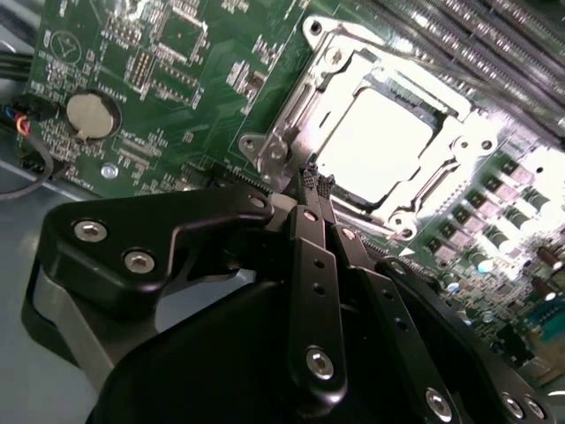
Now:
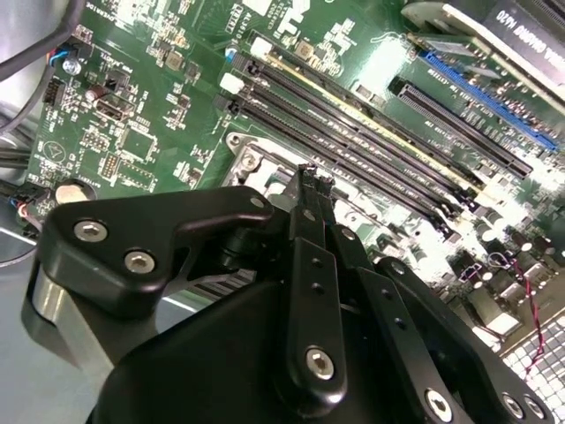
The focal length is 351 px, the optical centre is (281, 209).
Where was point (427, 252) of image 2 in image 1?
[550, 195]
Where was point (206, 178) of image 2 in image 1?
[269, 88]
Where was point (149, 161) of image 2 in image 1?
[195, 61]
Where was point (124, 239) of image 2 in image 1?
on the gripper
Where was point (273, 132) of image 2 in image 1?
[370, 12]
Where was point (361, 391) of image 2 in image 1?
on the gripper
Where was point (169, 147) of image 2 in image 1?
[224, 39]
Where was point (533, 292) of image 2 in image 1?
out of view
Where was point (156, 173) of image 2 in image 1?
[203, 80]
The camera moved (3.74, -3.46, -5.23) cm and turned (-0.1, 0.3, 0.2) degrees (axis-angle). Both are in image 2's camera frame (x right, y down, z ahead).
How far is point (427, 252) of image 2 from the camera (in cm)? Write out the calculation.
In image 1: (550, 195)
Lens distortion: small
With the camera's turn undone = (550, 195) rotated by (0.1, -0.3, -0.2) degrees = (547, 194)
Shift in x = 547 - 427 = 120 px
Pixels from centre = 547 - 281 = 266 px
Depth = (focal length × move right - pixels from centre × move ahead) / shift = (351 × 3.74 - 266 × (-5.23)) / 120 = (1312.74 - (-1391.18)) / 120 = 2703.92 / 120 = 22.5 cm
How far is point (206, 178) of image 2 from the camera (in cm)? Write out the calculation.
In image 1: (269, 88)
Lens distortion: small
With the camera's turn undone = (269, 88) rotated by (0.1, -0.3, -0.2) degrees = (267, 87)
Shift in y = 87 - 178 = -91 px
Pixels from centre = 87 - 209 = -122 px
Depth = (focal length × move down - pixels from centre × move ahead) / shift = (351 × (-3.46) - (-122) × (-5.23)) / (-91) = (-1214.46 - 638.06) / (-91) = -1852.52 / (-91) = 20.4 cm
